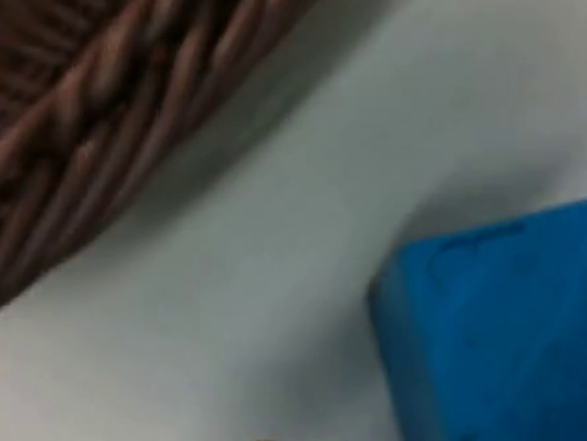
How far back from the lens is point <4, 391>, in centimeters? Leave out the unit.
16.0

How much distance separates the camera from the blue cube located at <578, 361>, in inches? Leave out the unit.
4.5

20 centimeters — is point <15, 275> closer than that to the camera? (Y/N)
Y.

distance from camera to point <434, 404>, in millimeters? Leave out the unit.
116

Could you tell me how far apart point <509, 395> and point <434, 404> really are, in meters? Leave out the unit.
0.011

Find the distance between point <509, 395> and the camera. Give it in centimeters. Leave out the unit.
11.4

